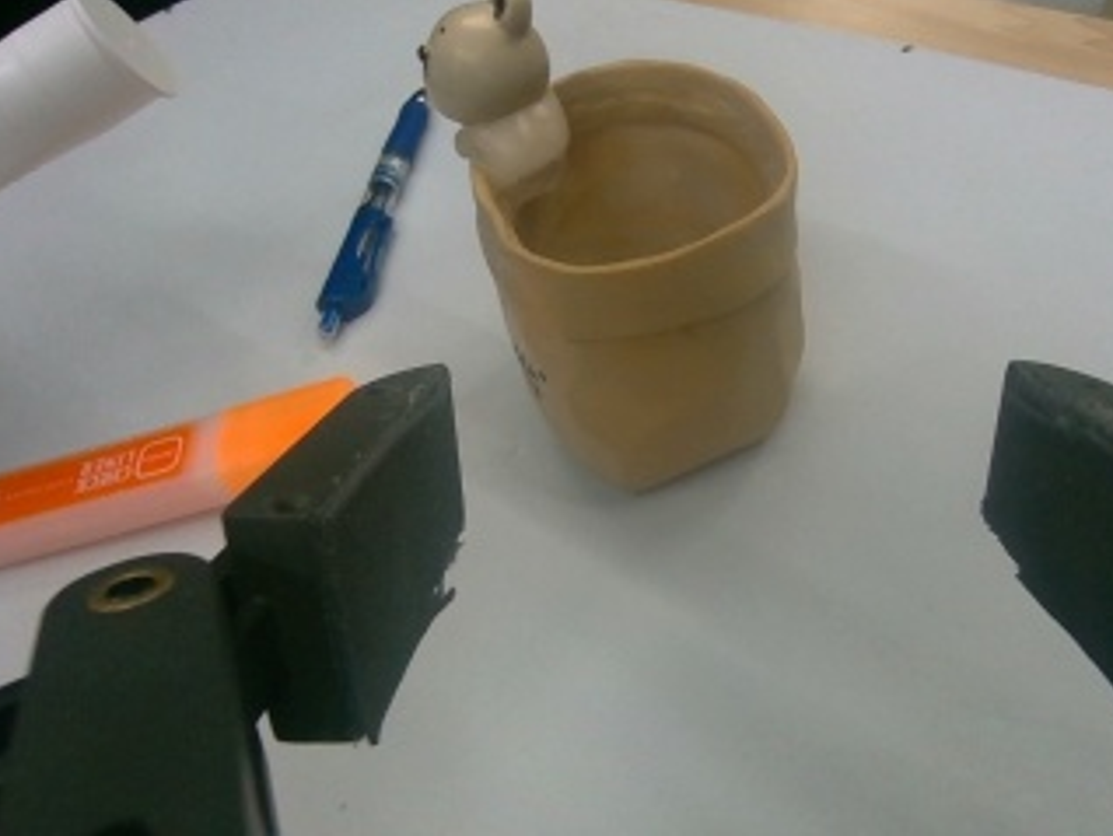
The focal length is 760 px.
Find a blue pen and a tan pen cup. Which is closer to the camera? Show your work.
Blue pen: pixel (369, 215), depth ≈ 27.3 cm
Tan pen cup: pixel (649, 267), depth ≈ 13.7 cm
Compare the depths: 13.7 < 27.3
Answer: tan pen cup
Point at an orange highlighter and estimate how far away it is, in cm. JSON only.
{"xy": [131, 470], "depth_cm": 19.9}
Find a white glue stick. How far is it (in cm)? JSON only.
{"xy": [36, 92], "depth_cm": 16.6}
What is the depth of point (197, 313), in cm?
26.2
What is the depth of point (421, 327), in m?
0.25
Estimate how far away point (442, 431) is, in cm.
8.8
